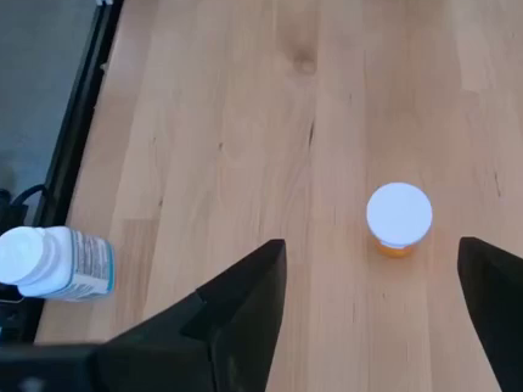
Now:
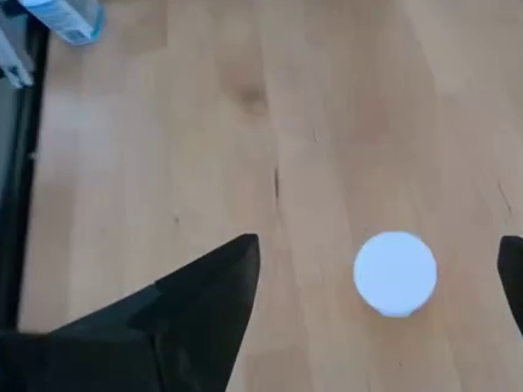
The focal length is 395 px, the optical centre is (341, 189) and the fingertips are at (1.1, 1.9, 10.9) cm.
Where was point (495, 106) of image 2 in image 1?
[507, 109]
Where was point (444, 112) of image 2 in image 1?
[463, 104]
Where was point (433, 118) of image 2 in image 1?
[453, 107]
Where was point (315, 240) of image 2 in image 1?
[335, 184]
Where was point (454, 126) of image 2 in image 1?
[469, 117]
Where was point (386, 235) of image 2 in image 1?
[396, 185]
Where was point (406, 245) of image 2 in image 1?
[413, 193]
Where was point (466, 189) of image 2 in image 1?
[467, 169]
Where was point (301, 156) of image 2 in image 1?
[336, 114]
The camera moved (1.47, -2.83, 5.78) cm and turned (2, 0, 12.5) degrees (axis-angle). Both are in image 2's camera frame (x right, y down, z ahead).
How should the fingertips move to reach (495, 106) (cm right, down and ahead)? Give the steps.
Same point in image 1: (507, 109)
Lens distortion: small
Corrected for the turn = (507, 109) rotated by (-2, 0, -12.5) degrees = (486, 89)
Shift in y = 89 - 106 = -17 px
Pixels from centre = 89 - 189 = -100 px
Depth = (focal length · move down - pixels from centre · move ahead) / shift = (395 · (-2.83) - (-100) · 5.78) / (-17) = (-1117.85 - (-578)) / (-17) = -539.85 / (-17) = 31.8 cm
Right of the camera ≈ 12.6 cm
Down from the camera ≈ -6.7 cm
Offset = (right, down, depth) - fingertips = (12.6, -6.7, 31.8) - (1.1, 1.9, 10.9) = (11.5, -8.6, 20.9) cm
Between the fingers? no
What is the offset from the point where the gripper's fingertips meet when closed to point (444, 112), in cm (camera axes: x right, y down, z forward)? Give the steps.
Same point in image 1: (463, 104)
Lens distortion: small
Corrected for the turn = (463, 104) rotated by (-2, 0, -12.5) degrees = (442, 94)
Shift in y = 94 - 112 = -18 px
Pixels from centre = 94 - 189 = -95 px
Depth = (focal length · move down - pixels from centre · move ahead) / shift = (395 · (-2.83) - (-95) · 5.78) / (-18) = (-1117.85 - (-549.1)) / (-18) = -568.75 / (-18) = 31.6 cm
Right of the camera = (x - centre x) · depth / focal length = (444 - 341) · 31.6 / 395 = 8.2 cm
Down from the camera = (y - centre y) · depth / focal length = (112 - 189) · 31.6 / 395 = -6.2 cm
Offset = (right, down, depth) - fingertips = (8.2, -6.2, 31.6) - (1.1, 1.9, 10.9) = (7.1, -8.1, 20.7) cm
Between the fingers? no
